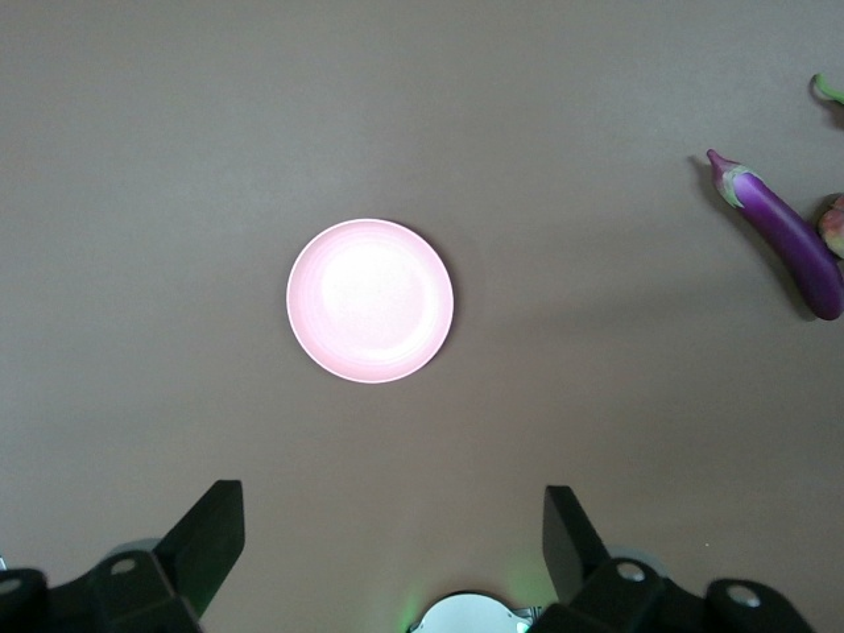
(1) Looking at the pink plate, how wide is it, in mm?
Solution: My estimate is 198mm.
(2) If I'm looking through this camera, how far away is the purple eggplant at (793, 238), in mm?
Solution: Its depth is about 564mm.
